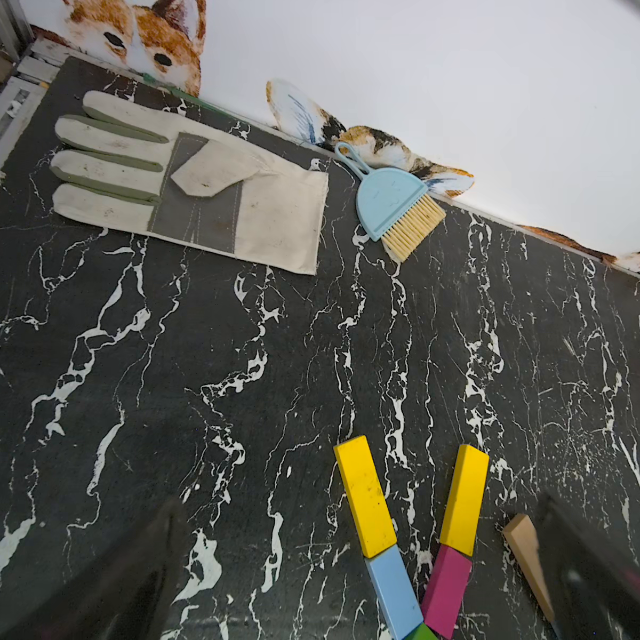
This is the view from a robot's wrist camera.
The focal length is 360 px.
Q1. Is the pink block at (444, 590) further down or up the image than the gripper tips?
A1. Down.

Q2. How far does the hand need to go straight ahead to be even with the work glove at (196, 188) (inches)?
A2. 12.1 inches.

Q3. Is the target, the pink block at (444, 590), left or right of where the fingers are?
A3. Right.

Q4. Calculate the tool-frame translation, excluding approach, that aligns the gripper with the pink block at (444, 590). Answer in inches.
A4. Right: 2.8 inches / down: 10.2 inches.

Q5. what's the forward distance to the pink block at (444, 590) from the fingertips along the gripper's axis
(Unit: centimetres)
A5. 11.5 centimetres.

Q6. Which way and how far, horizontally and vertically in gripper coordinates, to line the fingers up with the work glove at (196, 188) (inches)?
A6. Left: 6.6 inches / up: 1.2 inches.

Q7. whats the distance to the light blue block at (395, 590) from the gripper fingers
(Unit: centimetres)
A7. 26.6 centimetres.

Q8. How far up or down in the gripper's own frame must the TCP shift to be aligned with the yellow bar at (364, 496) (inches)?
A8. Down: 7.5 inches.

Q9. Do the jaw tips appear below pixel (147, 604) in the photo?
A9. No.

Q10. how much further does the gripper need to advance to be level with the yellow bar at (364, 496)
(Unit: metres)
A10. 0.151 metres.

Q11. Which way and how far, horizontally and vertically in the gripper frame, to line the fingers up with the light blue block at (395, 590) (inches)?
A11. Right: 1.0 inches / down: 9.5 inches.

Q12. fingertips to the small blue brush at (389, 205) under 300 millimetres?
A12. No.

